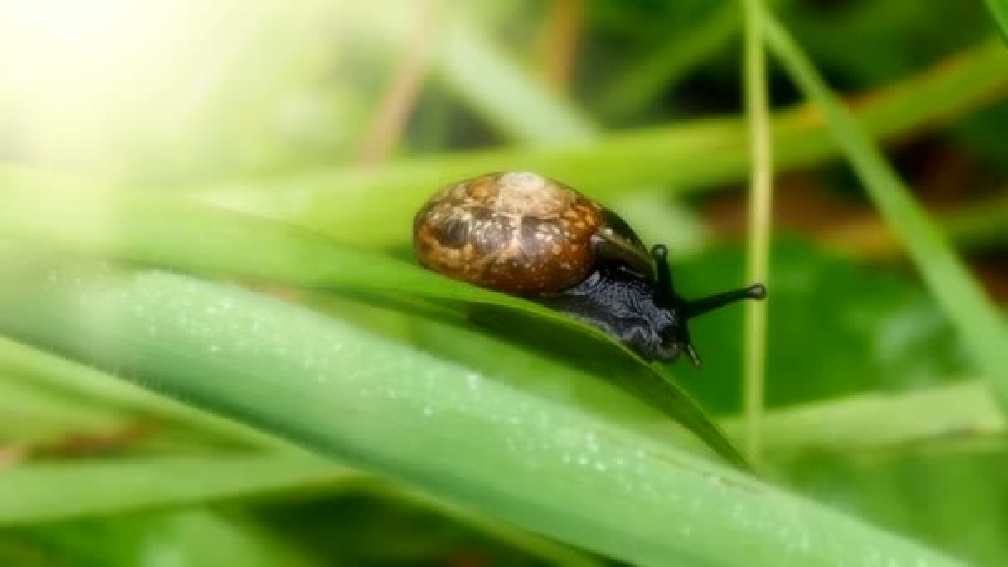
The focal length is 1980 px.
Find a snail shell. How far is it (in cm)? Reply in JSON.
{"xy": [521, 234], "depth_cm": 12.0}
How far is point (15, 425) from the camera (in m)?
0.144
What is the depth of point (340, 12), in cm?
17.3
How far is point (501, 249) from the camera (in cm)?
12.0
